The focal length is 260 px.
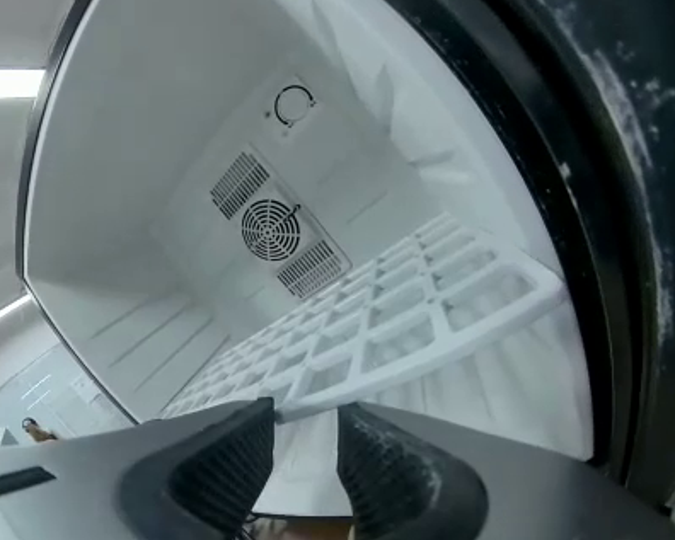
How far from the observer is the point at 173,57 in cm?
13.5

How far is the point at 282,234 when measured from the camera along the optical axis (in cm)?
31.3

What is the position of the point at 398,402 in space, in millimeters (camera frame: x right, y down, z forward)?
(74, 157, 285)

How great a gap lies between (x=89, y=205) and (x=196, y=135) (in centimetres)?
13.9

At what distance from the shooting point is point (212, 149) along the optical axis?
11.12 inches

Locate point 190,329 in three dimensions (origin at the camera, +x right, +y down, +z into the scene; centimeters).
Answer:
(-20.8, 8.6, 32.5)

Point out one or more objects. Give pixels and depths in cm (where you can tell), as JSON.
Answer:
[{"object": "shelf", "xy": [387, 322]}, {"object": "fan grille", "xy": [266, 230], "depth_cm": 31.5}]

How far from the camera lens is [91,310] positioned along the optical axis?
221mm

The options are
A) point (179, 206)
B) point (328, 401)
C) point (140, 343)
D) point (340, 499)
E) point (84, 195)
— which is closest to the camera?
point (328, 401)

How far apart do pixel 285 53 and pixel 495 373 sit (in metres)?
0.393

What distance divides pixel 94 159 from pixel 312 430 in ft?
1.357

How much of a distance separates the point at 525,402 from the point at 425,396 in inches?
4.25

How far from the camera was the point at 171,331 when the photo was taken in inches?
11.81

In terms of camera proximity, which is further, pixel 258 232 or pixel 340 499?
pixel 258 232

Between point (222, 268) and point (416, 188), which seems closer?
point (416, 188)

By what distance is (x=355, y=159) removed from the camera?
10.38 inches

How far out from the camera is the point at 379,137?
9.75 inches

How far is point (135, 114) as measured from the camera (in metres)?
0.154
